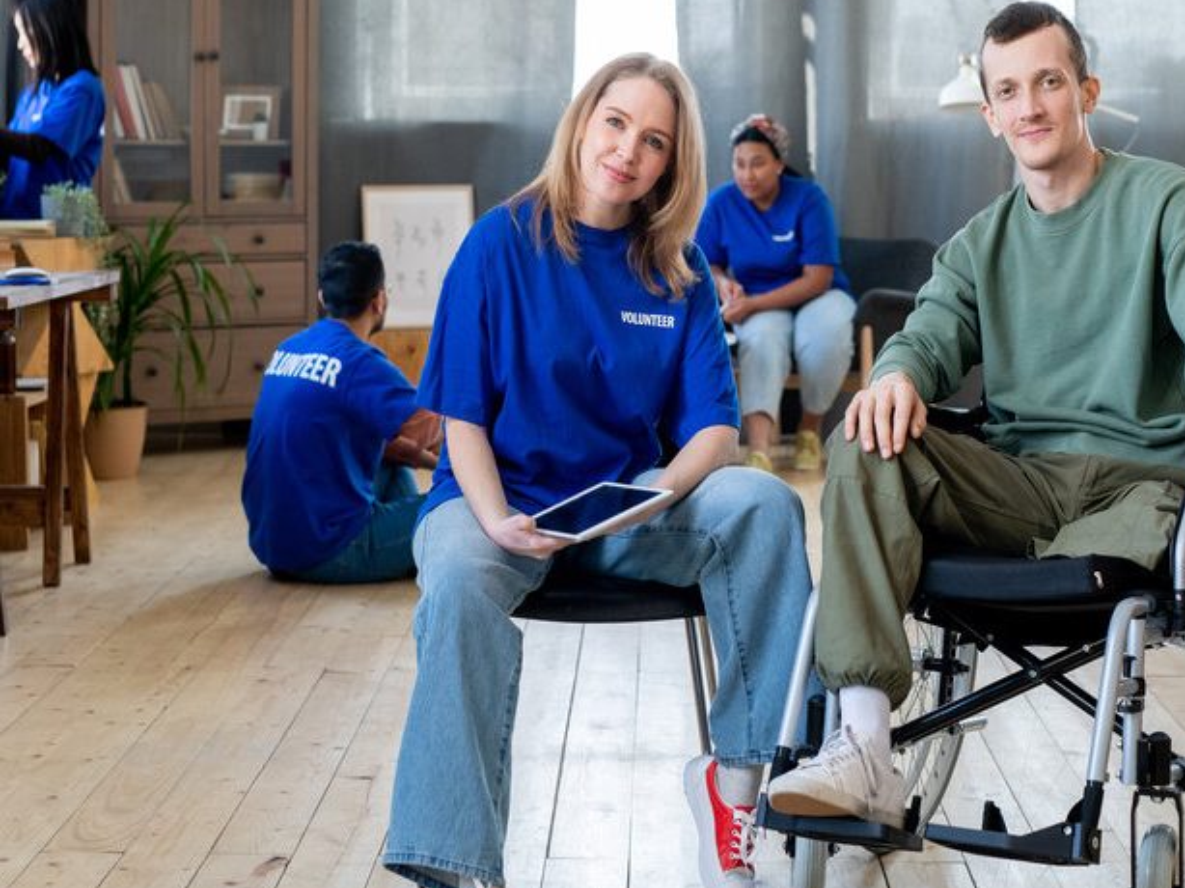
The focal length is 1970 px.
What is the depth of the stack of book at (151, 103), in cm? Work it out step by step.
Edge pixels: (136, 65), (136, 142)
Actual size ≈ 23.2 cm
Apparent size = 142 − 65 = 77 px
Distance = focal length × actual size ÷ apparent size = 1970 × 23.2 ÷ 77 = 593.6 cm
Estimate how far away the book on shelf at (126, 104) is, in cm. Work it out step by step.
Edge pixels: (121, 63), (130, 141)
Actual size ≈ 23.3 cm
Apparent size = √((130 − 121)² + (141 − 63)²) = 79 px
Distance = focal length × actual size ÷ apparent size = 1970 × 23.3 ÷ 79 = 581.0 cm
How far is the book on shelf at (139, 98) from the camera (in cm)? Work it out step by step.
Edge pixels: (126, 64), (145, 141)
Actual size ≈ 24.1 cm
Apparent size = √((145 − 126)² + (141 − 64)²) = 79 px
Distance = focal length × actual size ÷ apparent size = 1970 × 24.1 ÷ 79 = 601.0 cm
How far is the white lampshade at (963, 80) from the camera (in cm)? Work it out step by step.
Edge pixels: (963, 54), (962, 110)
Actual size ≈ 17.6 cm
Apparent size = √((963 − 962)² + (110 − 54)²) = 56 px
Distance = focal length × actual size ÷ apparent size = 1970 × 17.6 ÷ 56 = 619.1 cm
